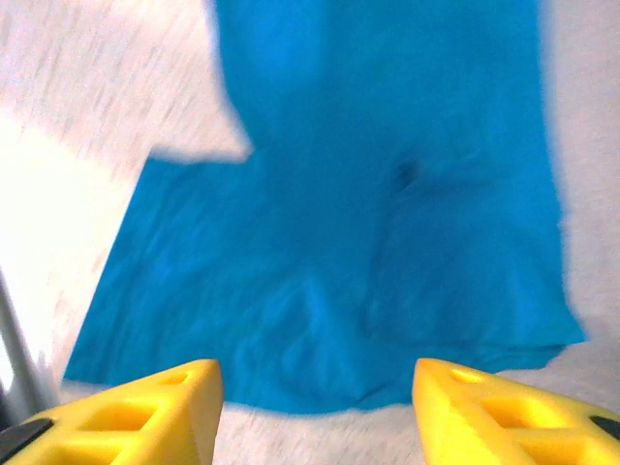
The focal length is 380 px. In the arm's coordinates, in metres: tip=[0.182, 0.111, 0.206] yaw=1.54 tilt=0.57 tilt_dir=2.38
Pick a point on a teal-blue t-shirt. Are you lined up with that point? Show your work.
Teal-blue t-shirt: at (387, 194)
Going straight down, the gripper lands at: (210, 274)
Offset right in the picture ≈ 0.148 m
Offset up in the picture ≈ 0.061 m
Picture right, in the arm's axes = (cos(yaw), sin(yaw)) = (cos(1.54), sin(1.54)) = (0.031, 1.000)
Picture up, in the arm's axes = (-sin(yaw), cos(yaw)) = (-1.000, 0.031)
Move = offset right * picture right + offset up * picture up = 0.148 * (0.031, 1.000) + 0.061 * (-1.000, 0.031) = (-0.056, 0.150) m
New position = tip + move = (0.182, 0.111) + (-0.056, 0.150) = (0.126, 0.261) m
Length of the move = sqrt((-0.056)^2 + 0.150^2) = 0.160 m
Lined up (within 0.02 m)? 0.160 >= 0.02, so no
